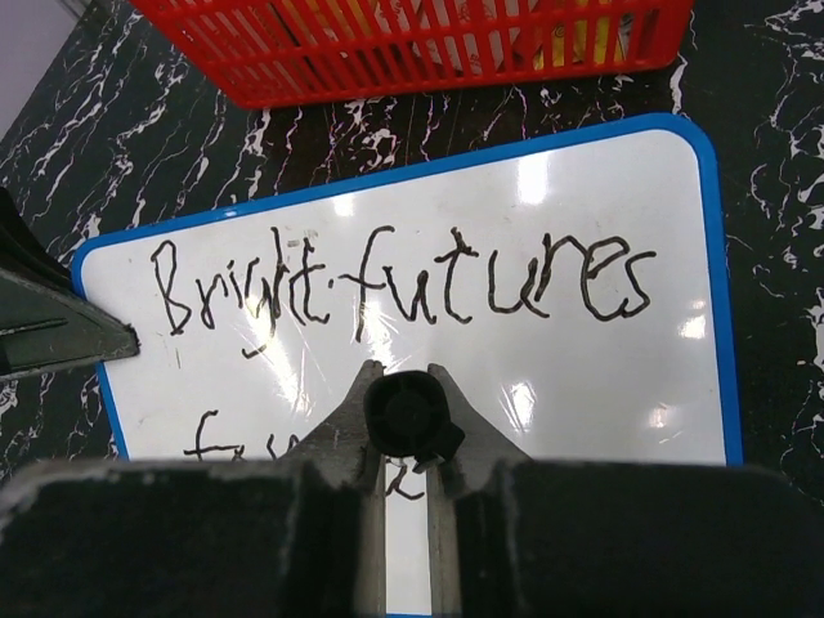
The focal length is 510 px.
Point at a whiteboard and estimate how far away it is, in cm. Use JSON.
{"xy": [550, 269], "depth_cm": 19.5}
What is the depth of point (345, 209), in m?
0.213
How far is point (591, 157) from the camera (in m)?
0.184
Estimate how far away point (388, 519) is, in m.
0.235
